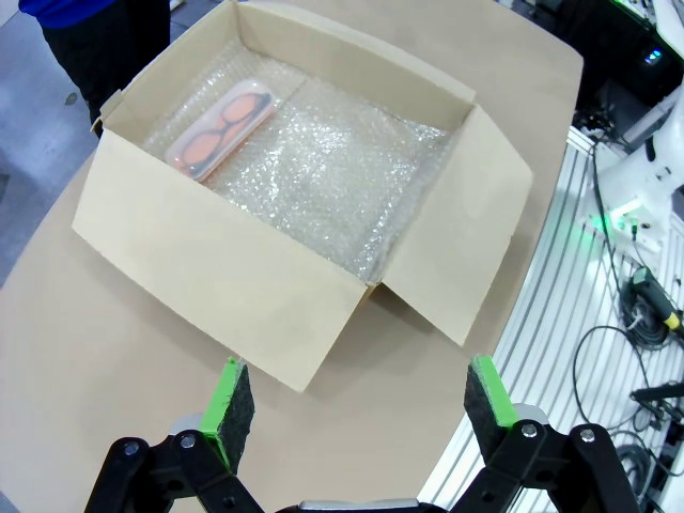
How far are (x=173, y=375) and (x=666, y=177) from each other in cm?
84.6

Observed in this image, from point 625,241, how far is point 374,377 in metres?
0.65

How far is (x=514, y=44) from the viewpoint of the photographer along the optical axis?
60.9 centimetres

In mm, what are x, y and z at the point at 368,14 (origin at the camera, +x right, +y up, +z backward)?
(47, 436, -584)

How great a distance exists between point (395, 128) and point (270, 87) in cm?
18.3

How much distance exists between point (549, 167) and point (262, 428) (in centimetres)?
53.6

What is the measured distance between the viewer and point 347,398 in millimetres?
403

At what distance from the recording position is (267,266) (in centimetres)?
35.0

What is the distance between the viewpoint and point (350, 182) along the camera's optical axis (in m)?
0.47

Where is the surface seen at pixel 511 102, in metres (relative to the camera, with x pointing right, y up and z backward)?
(0.277, 0.261, -0.553)

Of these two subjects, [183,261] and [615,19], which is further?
[615,19]

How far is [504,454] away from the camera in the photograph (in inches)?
3.51

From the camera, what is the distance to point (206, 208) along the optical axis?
352 millimetres

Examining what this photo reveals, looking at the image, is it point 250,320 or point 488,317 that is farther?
point 488,317

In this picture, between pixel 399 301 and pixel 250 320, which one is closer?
pixel 250 320

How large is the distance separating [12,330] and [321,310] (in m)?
0.42

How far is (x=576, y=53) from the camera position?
25.24 inches

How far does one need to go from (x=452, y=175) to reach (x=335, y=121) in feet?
0.64

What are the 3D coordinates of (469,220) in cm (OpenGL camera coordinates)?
(13.2, 4.3, -38.3)

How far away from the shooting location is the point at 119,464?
0.08 meters

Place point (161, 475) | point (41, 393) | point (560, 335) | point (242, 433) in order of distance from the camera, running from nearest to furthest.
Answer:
point (161, 475) < point (242, 433) < point (41, 393) < point (560, 335)

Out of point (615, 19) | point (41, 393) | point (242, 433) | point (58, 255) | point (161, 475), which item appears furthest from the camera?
point (615, 19)

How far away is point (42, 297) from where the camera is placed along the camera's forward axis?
389 millimetres
